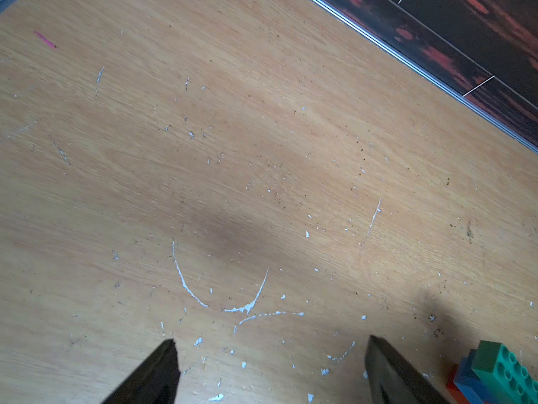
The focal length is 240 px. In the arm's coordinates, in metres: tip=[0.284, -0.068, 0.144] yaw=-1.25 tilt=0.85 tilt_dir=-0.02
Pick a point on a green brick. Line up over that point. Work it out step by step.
Green brick: at (516, 390)
Spot straight below the gripper: (215, 320)
Error right in the picture ~ 0.260 m
Error up in the picture ~ -0.058 m
Picture right, in the arm's axes = (cos(yaw), sin(yaw)) = (cos(-1.25), sin(-1.25)) = (0.315, -0.949)
Picture up, in the arm's axes = (-sin(yaw), cos(yaw)) = (0.949, 0.315)
Move = error right * picture right + error up * picture up = 0.260 * (0.315, -0.949) + (-0.058) * (0.949, 0.315) = (0.027, -0.265) m
New position = tip + move = (0.284, -0.068) + (0.027, -0.265) = (0.311, -0.333) m
Distance to move = sqrt(0.027**2 + (-0.265)**2) = 0.266 m
Already lined up (within 0.02 m)? 0.266 >= 0.02, so no
